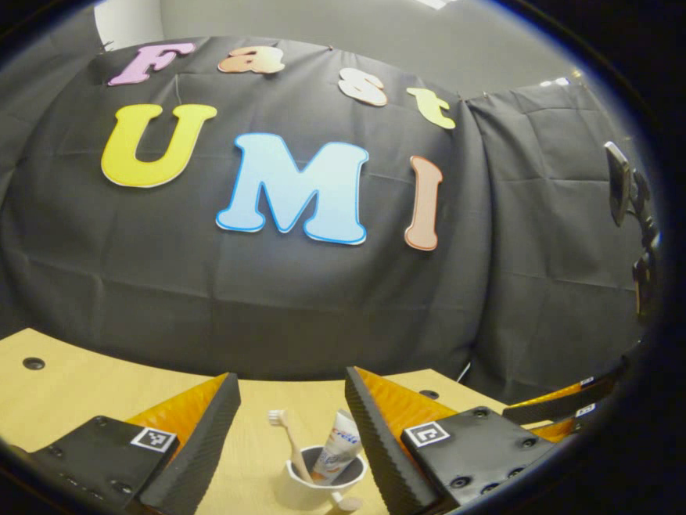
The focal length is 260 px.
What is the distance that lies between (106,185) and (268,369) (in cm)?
79.1

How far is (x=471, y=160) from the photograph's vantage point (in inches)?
40.04

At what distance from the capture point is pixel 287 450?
0.289 m

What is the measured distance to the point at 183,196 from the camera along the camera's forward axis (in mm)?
559

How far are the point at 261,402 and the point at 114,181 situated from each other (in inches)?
30.96

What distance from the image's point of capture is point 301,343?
670 mm

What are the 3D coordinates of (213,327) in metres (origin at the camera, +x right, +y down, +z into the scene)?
(-0.335, 0.214, 0.572)

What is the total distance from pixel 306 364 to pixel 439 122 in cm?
127.7

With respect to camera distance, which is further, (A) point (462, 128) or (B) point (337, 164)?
(A) point (462, 128)

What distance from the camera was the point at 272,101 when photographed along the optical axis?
0.682 m

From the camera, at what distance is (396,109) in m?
0.882

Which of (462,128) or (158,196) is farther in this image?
(462,128)

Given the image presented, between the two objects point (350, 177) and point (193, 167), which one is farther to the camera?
point (350, 177)

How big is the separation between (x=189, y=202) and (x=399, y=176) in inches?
27.04

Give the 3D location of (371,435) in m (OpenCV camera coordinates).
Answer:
(0.018, 0.085, 0.081)

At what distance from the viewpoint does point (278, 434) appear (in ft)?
1.081

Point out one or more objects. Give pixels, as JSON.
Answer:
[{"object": "white cup", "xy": [307, 490]}]

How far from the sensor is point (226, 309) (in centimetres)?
59.1
